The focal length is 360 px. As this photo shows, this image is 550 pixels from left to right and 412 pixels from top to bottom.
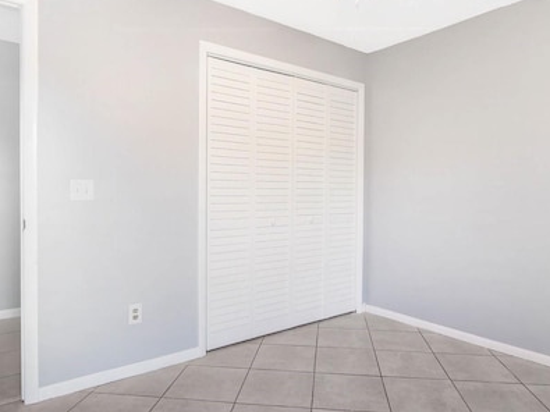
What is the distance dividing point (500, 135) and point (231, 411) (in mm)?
2544

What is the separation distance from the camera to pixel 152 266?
7.80ft

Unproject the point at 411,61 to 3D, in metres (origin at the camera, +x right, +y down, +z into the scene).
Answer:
(1.21, -1.28, 3.11)

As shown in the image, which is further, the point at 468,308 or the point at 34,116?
the point at 468,308

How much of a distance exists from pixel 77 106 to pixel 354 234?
8.25 ft

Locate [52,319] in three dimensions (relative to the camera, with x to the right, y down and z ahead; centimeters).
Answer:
(-123, 63, 206)

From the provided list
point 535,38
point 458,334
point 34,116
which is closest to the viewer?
point 34,116

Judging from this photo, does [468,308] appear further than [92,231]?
Yes

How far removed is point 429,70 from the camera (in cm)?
298

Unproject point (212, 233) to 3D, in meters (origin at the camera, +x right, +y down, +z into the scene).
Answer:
(-0.44, 0.19, 2.62)

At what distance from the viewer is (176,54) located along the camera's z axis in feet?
7.93

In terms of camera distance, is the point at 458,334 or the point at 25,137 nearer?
the point at 25,137

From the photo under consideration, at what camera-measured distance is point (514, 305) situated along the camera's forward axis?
8.26ft

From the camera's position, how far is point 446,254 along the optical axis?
2898mm

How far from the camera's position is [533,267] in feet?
7.92

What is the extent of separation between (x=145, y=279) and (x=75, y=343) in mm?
499

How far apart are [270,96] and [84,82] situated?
1327mm

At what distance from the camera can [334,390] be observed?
2132 millimetres

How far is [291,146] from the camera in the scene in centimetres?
302

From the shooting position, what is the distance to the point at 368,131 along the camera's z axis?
3.47m

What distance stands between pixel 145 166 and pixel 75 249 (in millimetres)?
632

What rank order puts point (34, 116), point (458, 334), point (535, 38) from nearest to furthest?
point (34, 116), point (535, 38), point (458, 334)

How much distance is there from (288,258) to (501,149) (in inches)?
71.8
